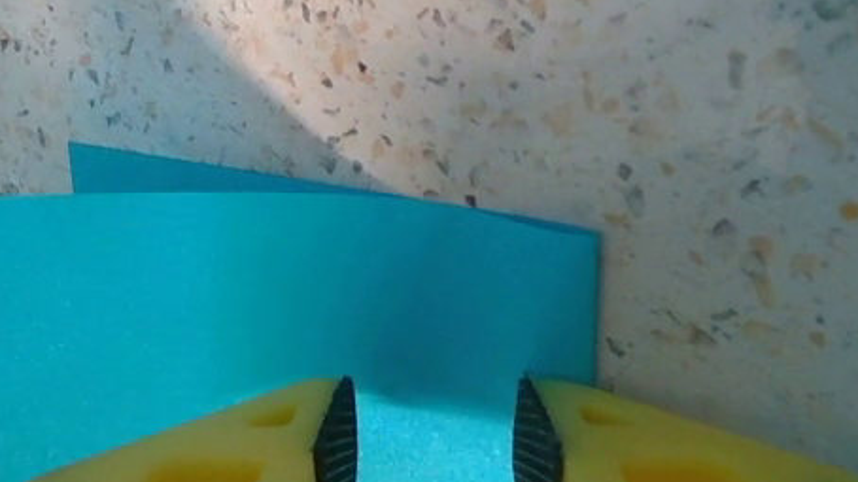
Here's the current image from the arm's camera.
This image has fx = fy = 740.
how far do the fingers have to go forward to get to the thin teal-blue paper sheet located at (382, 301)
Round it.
The thin teal-blue paper sheet located at (382, 301): 1 cm.
